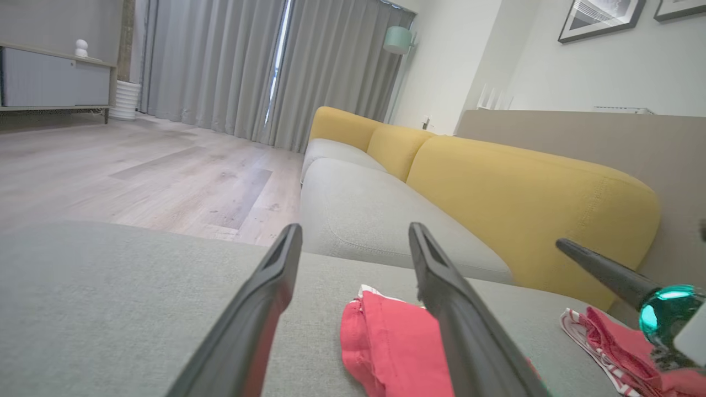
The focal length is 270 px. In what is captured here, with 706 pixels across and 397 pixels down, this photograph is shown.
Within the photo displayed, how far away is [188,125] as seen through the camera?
10.614 feet

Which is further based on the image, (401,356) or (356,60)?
(356,60)

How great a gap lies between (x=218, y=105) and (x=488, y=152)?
325.9cm

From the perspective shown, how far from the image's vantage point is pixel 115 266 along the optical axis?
0.926 ft

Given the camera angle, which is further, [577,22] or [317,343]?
[577,22]

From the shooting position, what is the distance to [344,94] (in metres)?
3.454

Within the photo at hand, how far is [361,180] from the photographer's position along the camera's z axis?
1147mm

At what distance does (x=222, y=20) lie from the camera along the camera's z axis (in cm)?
299.5

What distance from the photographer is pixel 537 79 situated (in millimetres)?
1578

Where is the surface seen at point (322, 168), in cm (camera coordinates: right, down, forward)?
(-14.6, -20.4, 130.6)

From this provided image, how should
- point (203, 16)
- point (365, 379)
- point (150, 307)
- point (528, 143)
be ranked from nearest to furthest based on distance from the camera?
point (365, 379), point (150, 307), point (528, 143), point (203, 16)

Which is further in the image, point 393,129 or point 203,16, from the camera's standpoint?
point 203,16

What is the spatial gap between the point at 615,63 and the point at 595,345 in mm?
1448

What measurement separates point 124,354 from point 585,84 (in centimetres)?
185.9

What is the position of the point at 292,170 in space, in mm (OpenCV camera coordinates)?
(-559, -372, 2510)

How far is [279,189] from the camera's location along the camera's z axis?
1.871 meters

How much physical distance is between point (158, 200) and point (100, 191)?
23.6cm

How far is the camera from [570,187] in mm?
702

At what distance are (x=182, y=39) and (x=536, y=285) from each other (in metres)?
3.965

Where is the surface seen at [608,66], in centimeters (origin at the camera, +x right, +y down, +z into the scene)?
(118.2, -66.8, 117.8)

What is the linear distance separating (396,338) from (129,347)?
0.690 feet

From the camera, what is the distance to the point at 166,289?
0.267 m

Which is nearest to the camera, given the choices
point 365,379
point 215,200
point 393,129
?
point 365,379
